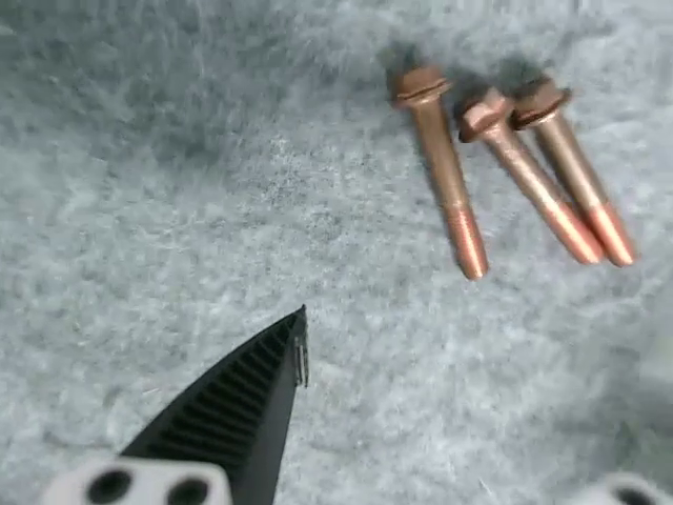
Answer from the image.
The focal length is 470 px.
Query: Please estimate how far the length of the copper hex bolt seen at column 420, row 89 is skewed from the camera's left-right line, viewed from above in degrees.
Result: 66
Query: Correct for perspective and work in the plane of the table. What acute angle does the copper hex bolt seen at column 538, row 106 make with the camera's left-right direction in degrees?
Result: 49
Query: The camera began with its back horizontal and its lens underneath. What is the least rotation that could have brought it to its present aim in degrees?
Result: 11
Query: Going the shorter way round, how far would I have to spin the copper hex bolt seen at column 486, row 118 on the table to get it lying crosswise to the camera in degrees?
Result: 42
